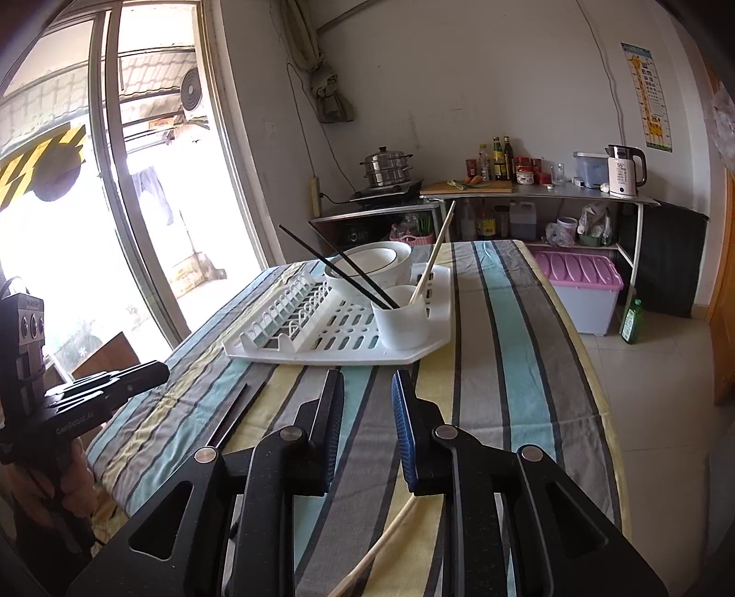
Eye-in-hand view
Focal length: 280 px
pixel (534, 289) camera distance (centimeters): 41.9
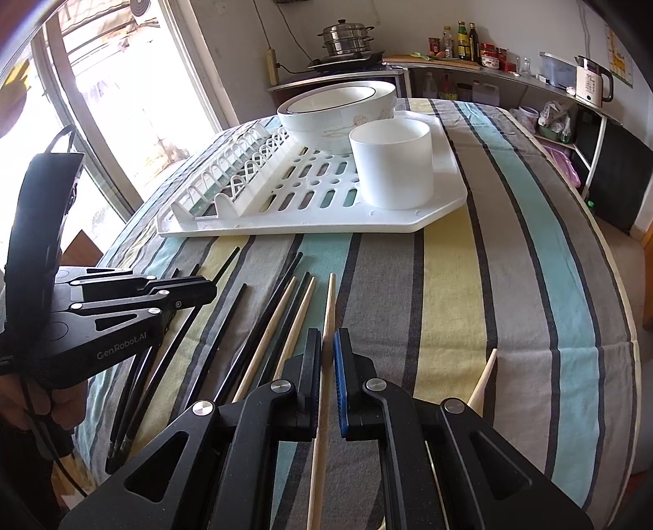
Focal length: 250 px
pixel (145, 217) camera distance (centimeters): 36.9
